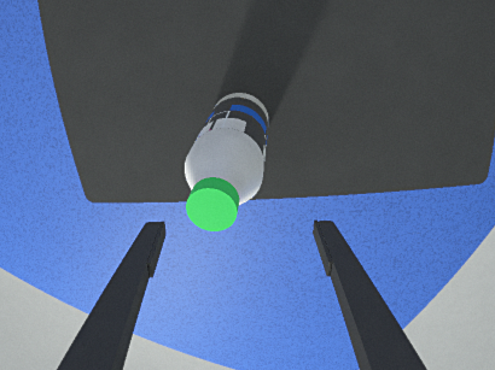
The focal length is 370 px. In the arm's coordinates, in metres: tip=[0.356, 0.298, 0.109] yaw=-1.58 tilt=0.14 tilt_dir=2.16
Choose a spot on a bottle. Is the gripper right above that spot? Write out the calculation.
Bottle: at (226, 162)
Where the gripper would land: (263, 95)
Offset right in the picture ~ -0.017 m
Offset up in the picture ~ -0.007 m
Picture right, in the arm's axes = (cos(yaw), sin(yaw)) = (cos(-1.58), sin(-1.58)) = (-0.009, -1.000)
Picture up, in the arm's axes = (-sin(yaw), cos(yaw)) = (1.000, -0.009)
Move = offset right * picture right + offset up * picture up = -0.017 * (-0.009, -1.000) + (-0.007) * (1.000, -0.009) = (-0.007, 0.017) m
Goal = tip + move = (0.356, 0.298) + (-0.007, 0.017) = (0.349, 0.315) m
Length of the move = sqrt((-0.007)**2 + 0.017**2) = 0.018 m
Lined up (within 0.02 m)? 0.018 < 0.02, so yes
